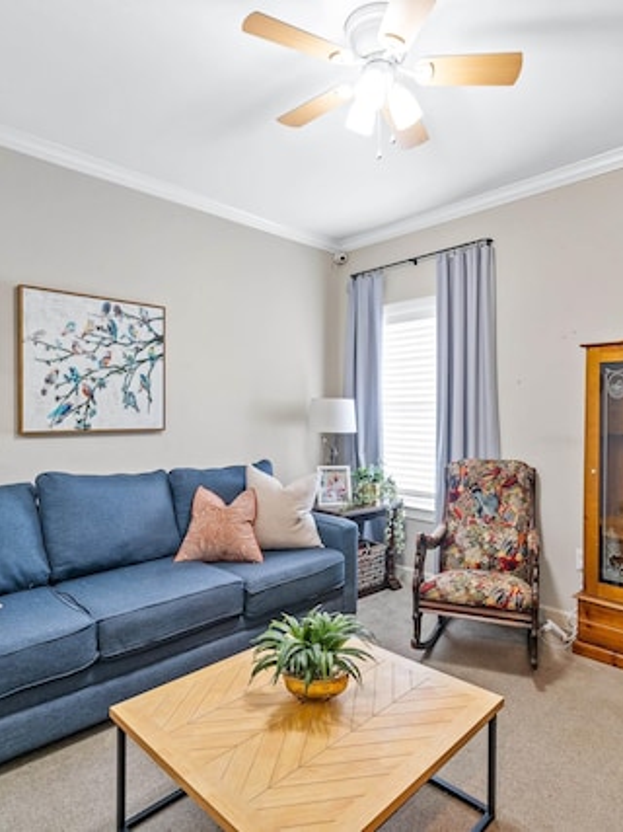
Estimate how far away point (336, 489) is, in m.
3.945
